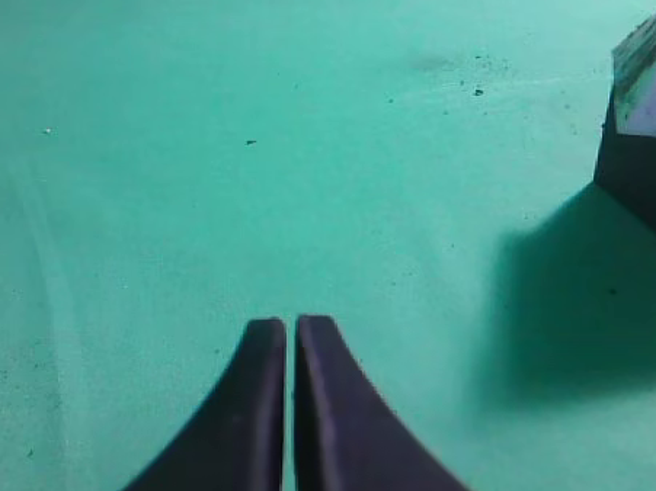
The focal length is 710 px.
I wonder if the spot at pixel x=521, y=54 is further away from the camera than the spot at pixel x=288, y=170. Yep
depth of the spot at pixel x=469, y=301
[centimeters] 29.4 cm
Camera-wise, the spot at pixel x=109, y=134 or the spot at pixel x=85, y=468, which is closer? The spot at pixel x=85, y=468
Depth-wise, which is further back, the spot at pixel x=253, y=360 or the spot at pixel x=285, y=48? The spot at pixel x=285, y=48
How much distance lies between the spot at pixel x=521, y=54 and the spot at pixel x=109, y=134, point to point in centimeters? 24.3 cm
